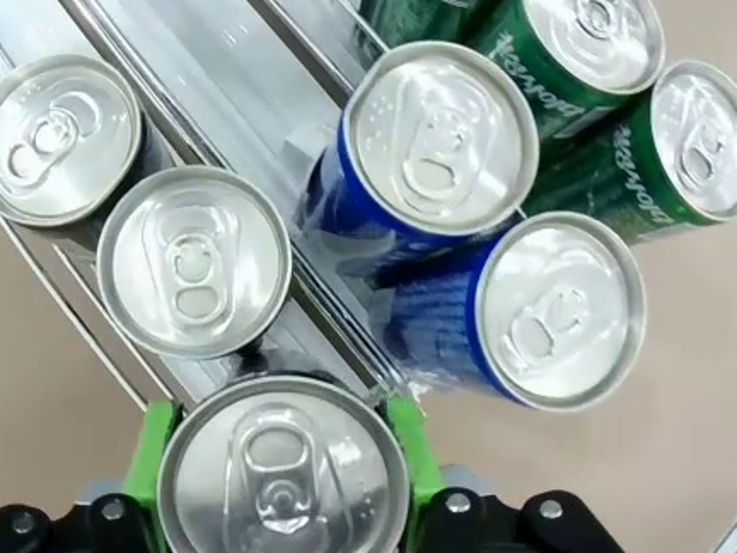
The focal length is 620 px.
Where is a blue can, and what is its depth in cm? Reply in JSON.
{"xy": [427, 166], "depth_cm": 15.2}
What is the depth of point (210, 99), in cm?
29.1
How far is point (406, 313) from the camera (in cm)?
21.6
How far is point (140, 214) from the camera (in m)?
0.16
